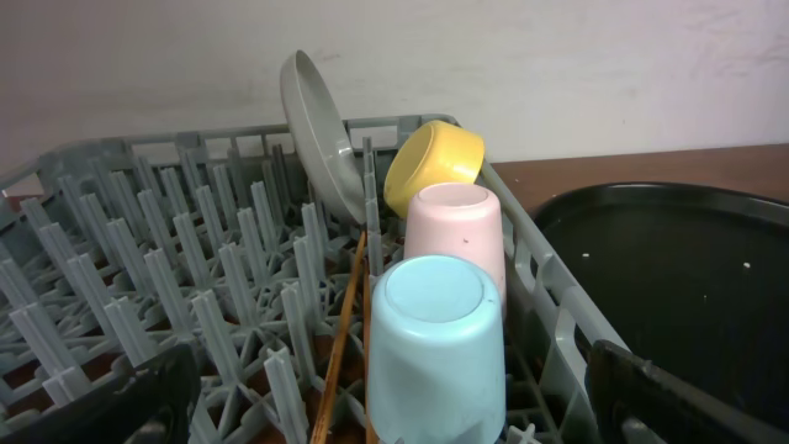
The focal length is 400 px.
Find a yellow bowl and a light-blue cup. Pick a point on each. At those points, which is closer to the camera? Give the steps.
Yellow bowl: at (441, 152), depth: about 36.2 cm
Light-blue cup: at (437, 398), depth: about 16.5 cm
Depths: 16.5 < 36.2
Closer to the camera: light-blue cup
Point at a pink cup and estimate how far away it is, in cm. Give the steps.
Position in the image: (453, 227)
Edge pixels: (404, 247), (502, 247)
Size in pixels = 502 - 404 = 98 px
Physical size: about 6.0 cm
Depth = focal length * physical size / size in pixels = 400 * 6.0 / 98 = 24.5 cm
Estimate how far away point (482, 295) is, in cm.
17.3
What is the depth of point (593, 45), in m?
0.559
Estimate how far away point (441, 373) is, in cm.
16.0
